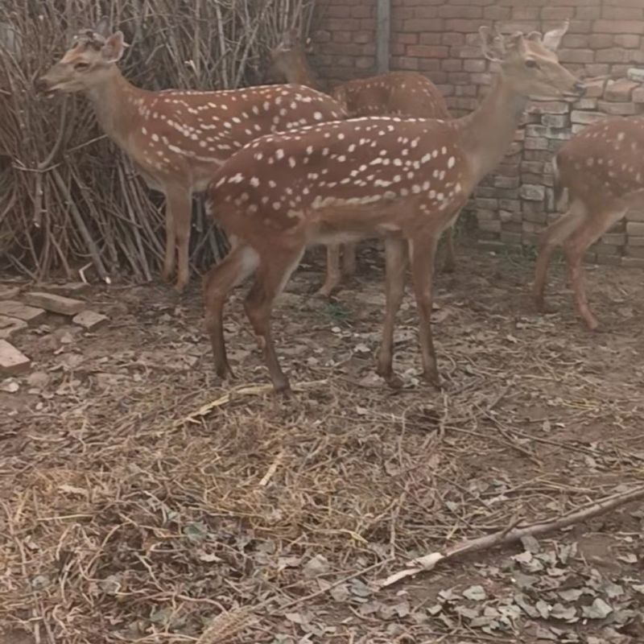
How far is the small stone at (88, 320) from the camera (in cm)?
546.1
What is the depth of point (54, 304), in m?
5.602
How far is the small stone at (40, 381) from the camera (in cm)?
476.6
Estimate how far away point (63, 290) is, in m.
5.992
